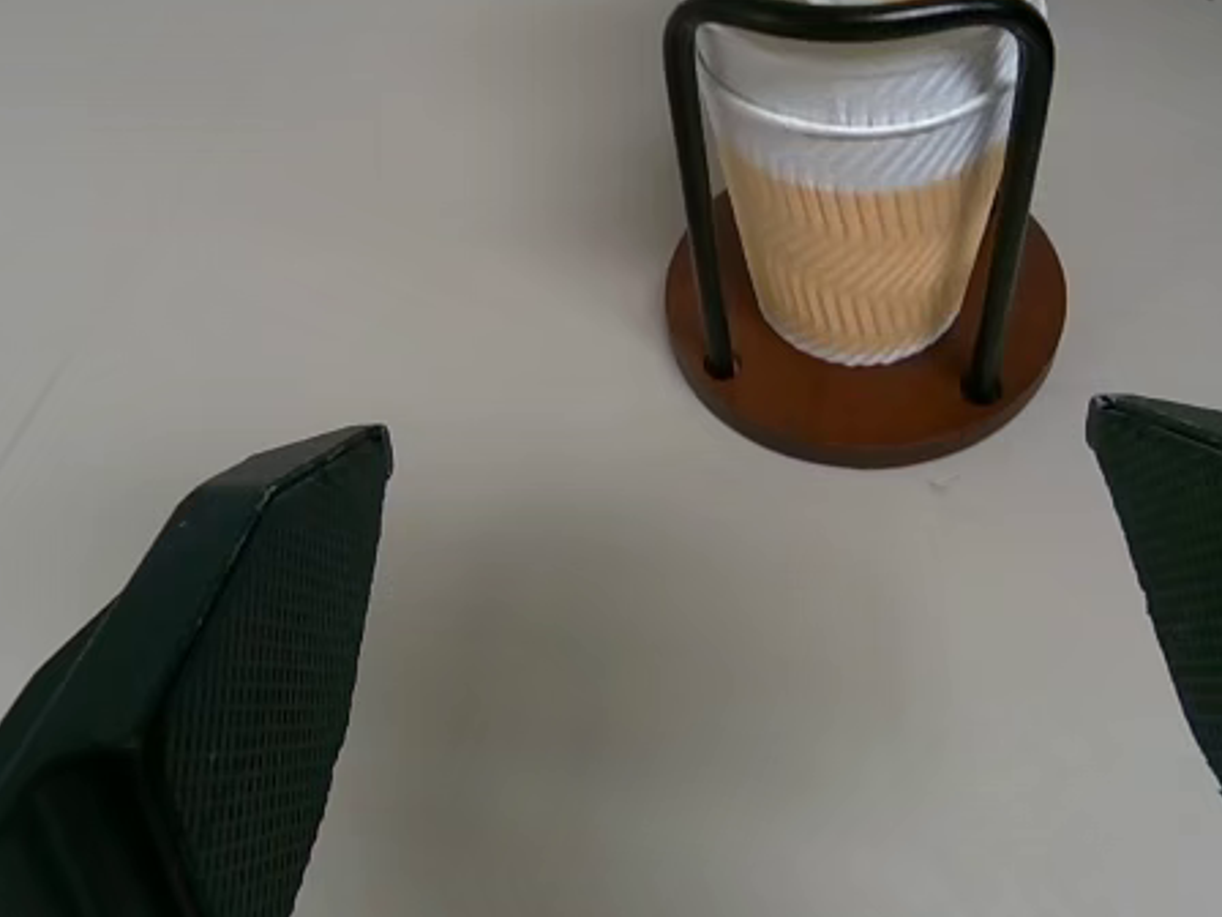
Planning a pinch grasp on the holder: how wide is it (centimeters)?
7.1 cm

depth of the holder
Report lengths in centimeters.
25.0 cm

